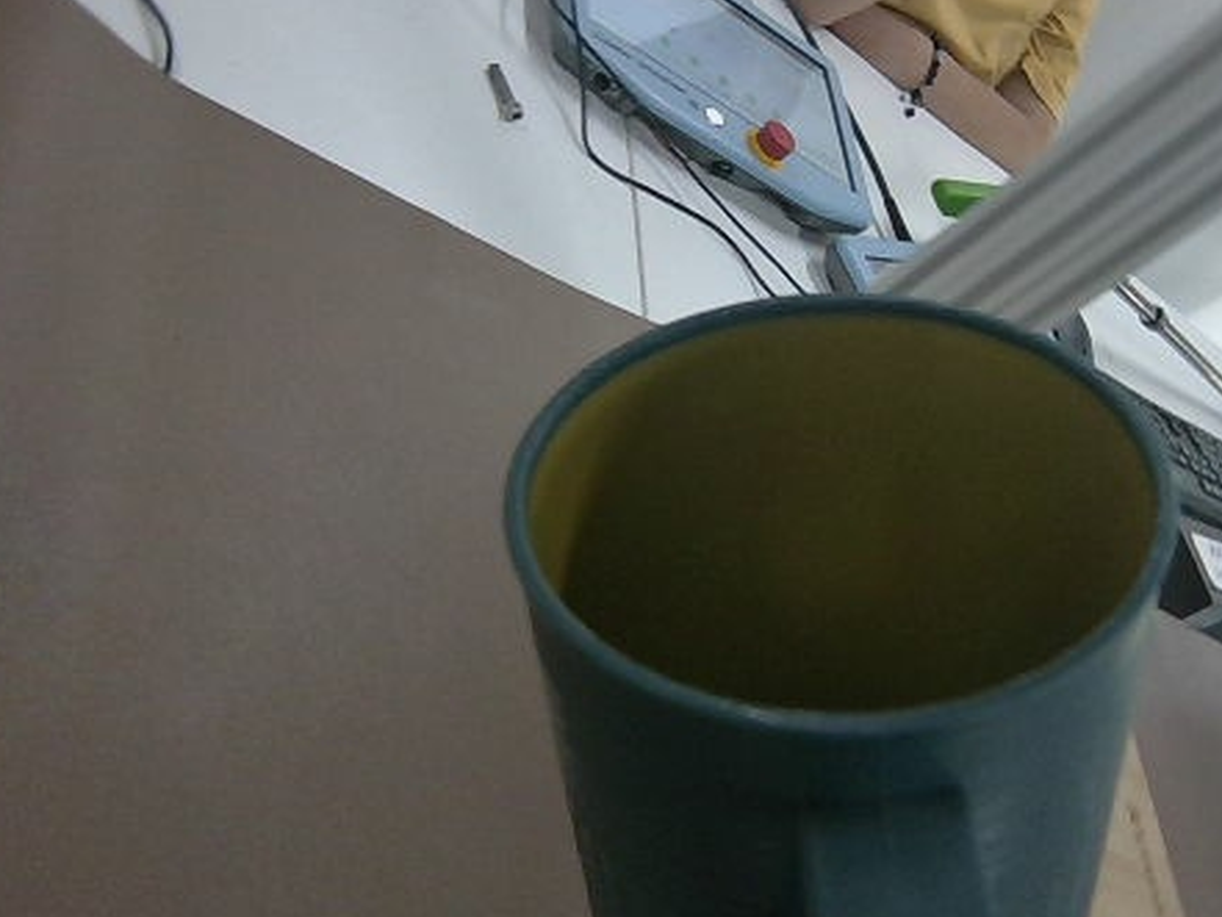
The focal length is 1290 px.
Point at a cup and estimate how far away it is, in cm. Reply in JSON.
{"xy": [818, 796], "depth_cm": 11.1}
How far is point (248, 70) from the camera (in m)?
0.632
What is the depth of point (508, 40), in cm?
83.5
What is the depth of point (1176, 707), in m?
0.767
